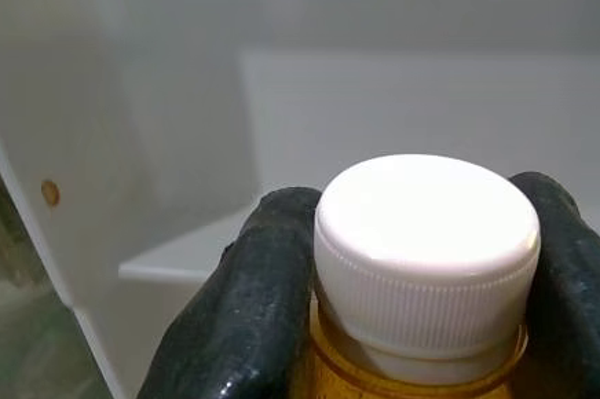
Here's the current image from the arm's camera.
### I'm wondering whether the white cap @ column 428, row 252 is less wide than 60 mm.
Yes.

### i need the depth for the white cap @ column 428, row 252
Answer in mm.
63 mm.

